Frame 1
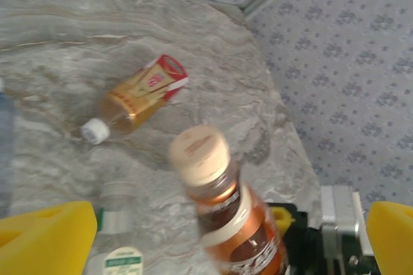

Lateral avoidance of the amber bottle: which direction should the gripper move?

right

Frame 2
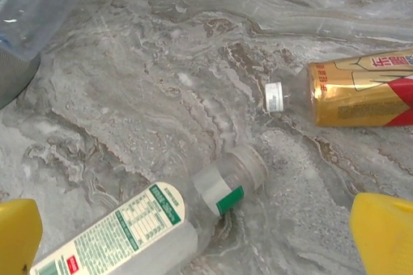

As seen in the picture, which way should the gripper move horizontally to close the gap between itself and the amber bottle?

right

